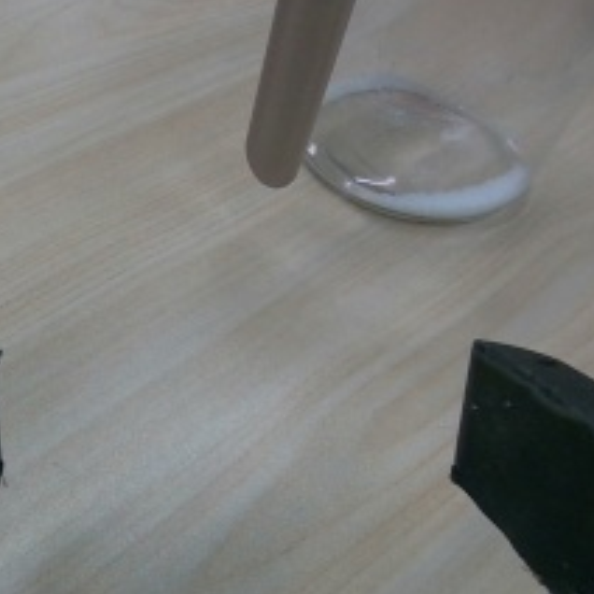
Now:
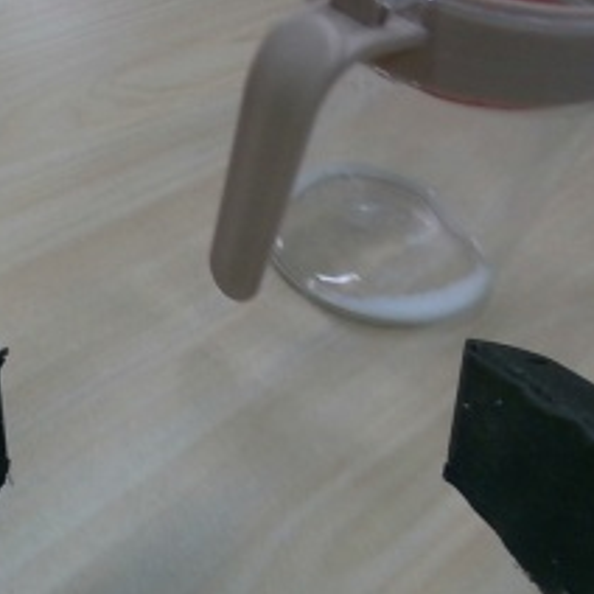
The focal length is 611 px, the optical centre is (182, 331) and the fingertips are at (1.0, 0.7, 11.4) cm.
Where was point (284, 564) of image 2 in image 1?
[324, 440]
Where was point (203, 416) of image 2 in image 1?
[239, 304]
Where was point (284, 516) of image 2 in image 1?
[323, 397]
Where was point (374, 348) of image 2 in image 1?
[410, 244]
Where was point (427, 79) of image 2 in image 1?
out of view
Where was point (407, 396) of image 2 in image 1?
[445, 288]
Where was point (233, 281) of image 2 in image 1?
[270, 170]
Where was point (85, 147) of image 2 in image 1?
[113, 54]
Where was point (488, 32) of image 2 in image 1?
out of view
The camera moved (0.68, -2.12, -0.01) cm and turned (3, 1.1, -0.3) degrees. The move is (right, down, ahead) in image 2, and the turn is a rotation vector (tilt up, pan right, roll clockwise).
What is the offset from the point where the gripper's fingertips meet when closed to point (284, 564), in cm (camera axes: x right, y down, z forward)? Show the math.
In image 1: (324, 440)
Lens distortion: small
With the camera's turn undone = (324, 440) rotated by (-3, -1.1, 0.3) degrees = (312, 474)
Shift in y = 474 - 564 = -90 px
Pixels from centre = 474 - 331 = 143 px
Depth = (focal length · move down - pixels from centre · move ahead) / shift = (611 · (-2.12) - 143 · (-0.01)) / (-90) = (-1295.32 - (-1.43)) / (-90) = -1293.89 / (-90) = 14.4 cm
Right of the camera = (x - centre x) · depth / focal length = (284 - 182) · 14.4 / 611 = 2.4 cm
Down from the camera = (y - centre y) · depth / focal length = (564 - 331) · 14.4 / 611 = 5.5 cm
Offset = (right, down, depth) - fingertips = (2.4, 5.5, 14.4) - (1.0, 0.7, 11.4) = (1.4, 4.8, 3.0) cm
Between the fingers? no
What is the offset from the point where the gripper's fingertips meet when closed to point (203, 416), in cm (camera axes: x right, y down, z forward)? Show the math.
In image 1: (239, 304)
Lens distortion: small
With the camera's turn undone = (239, 304) rotated by (-3, -1.1, 0.3) degrees = (227, 336)
Shift in y = 336 - 416 = -80 px
Pixels from centre = 336 - 331 = 5 px
Depth = (focal length · move down - pixels from centre · move ahead) / shift = (611 · (-2.12) - 5 · (-0.01)) / (-80) = (-1295.32 - (-0.05)) / (-80) = -1295.27 / (-80) = 16.2 cm
Right of the camera = (x - centre x) · depth / focal length = (203 - 182) · 16.2 / 611 = 0.6 cm
Down from the camera = (y - centre y) · depth / focal length = (416 - 331) · 16.2 / 611 = 2.3 cm
Offset = (right, down, depth) - fingertips = (0.6, 2.3, 16.2) - (1.0, 0.7, 11.4) = (-0.4, 1.6, 4.8) cm
Between the fingers? no
